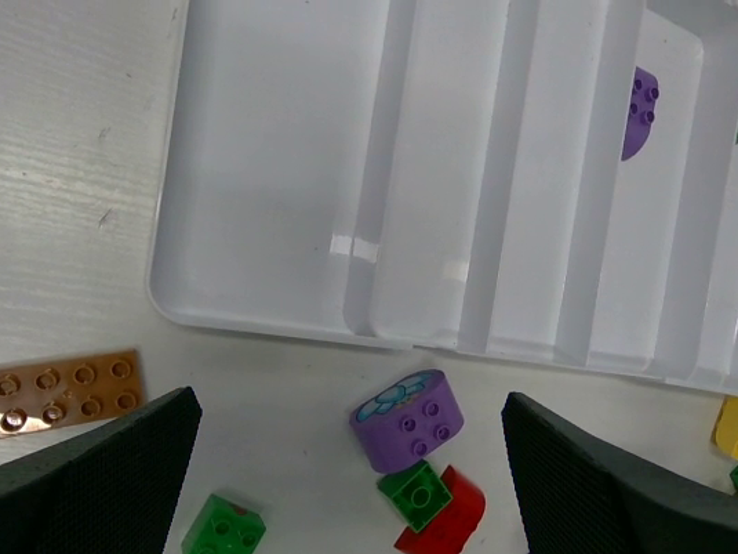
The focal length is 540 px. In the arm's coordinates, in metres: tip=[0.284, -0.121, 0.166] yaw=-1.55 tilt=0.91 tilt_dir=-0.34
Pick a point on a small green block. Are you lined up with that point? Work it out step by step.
Small green block: pixel (222, 539)
Where the gripper would land if it went straight down: (241, 353)
Offset right in the picture ≈ -0.013 m
Offset up in the picture ≈ -0.096 m
Picture right, in the arm's axes = (cos(yaw), sin(yaw)) = (cos(-1.55), sin(-1.55)) = (0.021, -1.000)
Picture up, in the arm's axes = (-sin(yaw), cos(yaw)) = (1.000, 0.021)
Move = offset right × picture right + offset up × picture up = -0.013 × (0.021, -1.000) + (-0.096) × (1.000, 0.021) = (-0.096, 0.011) m
Goal = tip + move = (0.284, -0.121) + (-0.096, 0.011) = (0.188, -0.110) m
Length of the move = √((-0.096)² + 0.011²) = 0.097 m
Lined up (within 0.02 m)? 0.097 ≥ 0.02, so no
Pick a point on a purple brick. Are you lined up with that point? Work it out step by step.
Purple brick: pixel (413, 417)
Where the gripper would land if it went straight down: (241, 353)
Offset right in the picture ≈ 0.084 m
Offset up in the picture ≈ -0.035 m
Picture right, in the arm's axes = (cos(yaw), sin(yaw)) = (cos(-1.55), sin(-1.55)) = (0.021, -1.000)
Picture up, in the arm's axes = (-sin(yaw), cos(yaw)) = (1.000, 0.021)
Move = offset right × picture right + offset up × picture up = 0.084 × (0.021, -1.000) + (-0.035) × (1.000, 0.021) = (-0.033, -0.085) m
Goal = tip + move = (0.284, -0.121) + (-0.033, -0.085) = (0.251, -0.206) m
Length of the move = √((-0.033)² + (-0.085)²) = 0.091 m
Lined up (within 0.02 m)? 0.091 ≥ 0.02, so no
